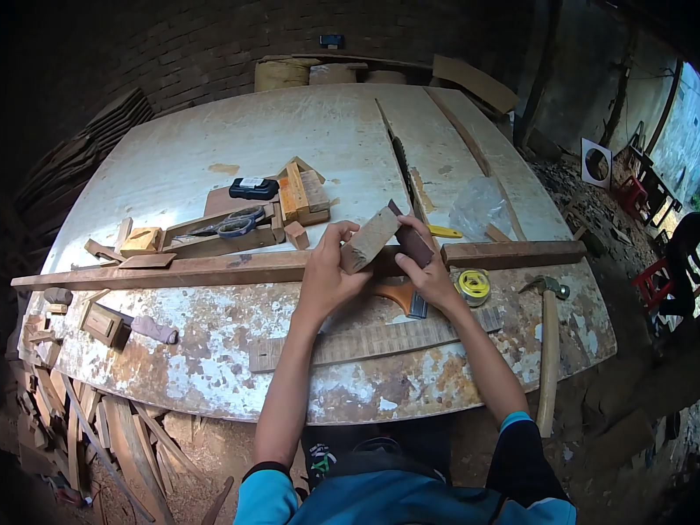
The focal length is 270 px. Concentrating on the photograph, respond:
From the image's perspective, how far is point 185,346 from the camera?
0.39 m

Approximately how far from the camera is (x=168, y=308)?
1.418ft

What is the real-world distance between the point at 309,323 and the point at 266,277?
0.14 meters

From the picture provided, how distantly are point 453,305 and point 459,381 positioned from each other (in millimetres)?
131

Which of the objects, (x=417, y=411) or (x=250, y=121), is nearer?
(x=417, y=411)

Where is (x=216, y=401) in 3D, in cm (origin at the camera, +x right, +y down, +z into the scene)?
(-20.7, 21.7, 34.1)

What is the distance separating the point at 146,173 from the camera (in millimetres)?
697

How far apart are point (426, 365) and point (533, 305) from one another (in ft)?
0.84

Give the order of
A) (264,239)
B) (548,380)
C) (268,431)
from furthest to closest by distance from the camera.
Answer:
(264,239), (548,380), (268,431)

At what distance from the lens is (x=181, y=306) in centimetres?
43.4

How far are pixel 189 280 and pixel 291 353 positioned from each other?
264 millimetres

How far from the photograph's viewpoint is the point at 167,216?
57.2 cm

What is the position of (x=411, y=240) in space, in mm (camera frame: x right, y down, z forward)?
(85, -30, 365)

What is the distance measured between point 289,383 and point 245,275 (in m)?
0.20

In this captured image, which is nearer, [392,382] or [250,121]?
[392,382]

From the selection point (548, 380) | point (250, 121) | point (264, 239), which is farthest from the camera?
point (250, 121)

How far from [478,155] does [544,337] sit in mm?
550

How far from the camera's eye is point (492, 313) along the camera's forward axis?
401 millimetres

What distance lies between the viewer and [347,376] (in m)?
0.37

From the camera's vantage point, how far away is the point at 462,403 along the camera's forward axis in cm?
34.1

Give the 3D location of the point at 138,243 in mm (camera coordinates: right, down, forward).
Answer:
(-472, -48, 467)

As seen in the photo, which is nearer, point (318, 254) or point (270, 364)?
point (318, 254)

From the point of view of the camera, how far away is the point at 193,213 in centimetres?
57.4
